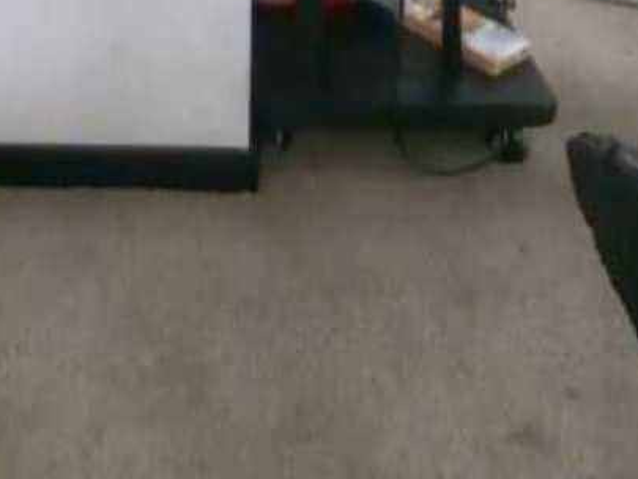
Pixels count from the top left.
Which one is less deep in the scene, the point at (x=358, y=41) or the point at (x=11, y=174)?
Options: the point at (x=11, y=174) | the point at (x=358, y=41)
the point at (x=11, y=174)

